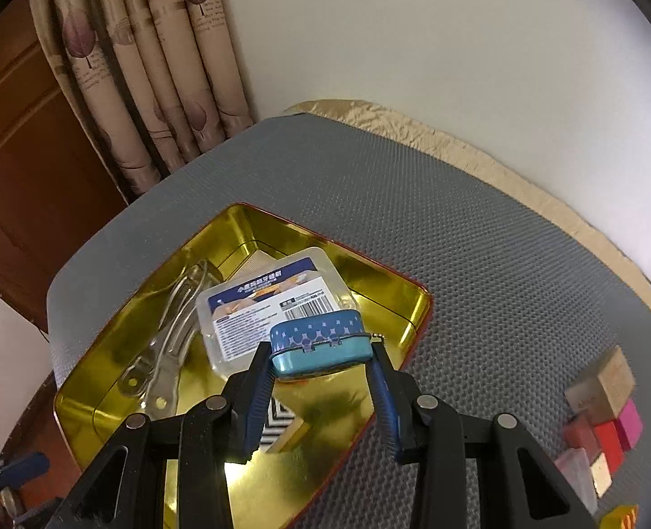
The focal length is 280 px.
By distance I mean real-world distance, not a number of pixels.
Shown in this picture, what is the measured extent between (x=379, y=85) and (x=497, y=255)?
1.131 ft

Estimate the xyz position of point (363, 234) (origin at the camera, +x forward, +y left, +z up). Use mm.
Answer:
(248, -34, 27)

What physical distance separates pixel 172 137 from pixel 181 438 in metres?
0.719

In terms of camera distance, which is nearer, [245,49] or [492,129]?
[492,129]

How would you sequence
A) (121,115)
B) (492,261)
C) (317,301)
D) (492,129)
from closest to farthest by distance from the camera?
1. (317,301)
2. (492,261)
3. (492,129)
4. (121,115)

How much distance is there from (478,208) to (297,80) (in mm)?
467

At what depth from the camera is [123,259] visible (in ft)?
0.858

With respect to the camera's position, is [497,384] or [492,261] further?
[492,261]

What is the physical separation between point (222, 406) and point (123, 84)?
2.333ft

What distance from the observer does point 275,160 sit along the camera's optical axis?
34.4 centimetres

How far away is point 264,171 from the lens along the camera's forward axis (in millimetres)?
331

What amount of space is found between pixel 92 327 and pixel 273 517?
0.813 feet

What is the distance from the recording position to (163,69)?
17.61 inches

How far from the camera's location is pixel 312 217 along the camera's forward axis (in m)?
0.267

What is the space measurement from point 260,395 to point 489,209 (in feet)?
0.939

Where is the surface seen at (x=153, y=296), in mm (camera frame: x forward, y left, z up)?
(156, 112, -20)

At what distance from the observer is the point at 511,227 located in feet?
0.792

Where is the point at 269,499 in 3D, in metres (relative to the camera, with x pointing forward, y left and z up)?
(0.118, 0.032, -0.139)

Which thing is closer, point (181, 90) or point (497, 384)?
point (497, 384)

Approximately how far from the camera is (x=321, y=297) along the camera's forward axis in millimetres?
134

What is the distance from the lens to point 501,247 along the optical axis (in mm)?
227

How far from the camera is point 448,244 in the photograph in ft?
0.761

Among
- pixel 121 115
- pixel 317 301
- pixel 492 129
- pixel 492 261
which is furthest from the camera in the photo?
pixel 121 115
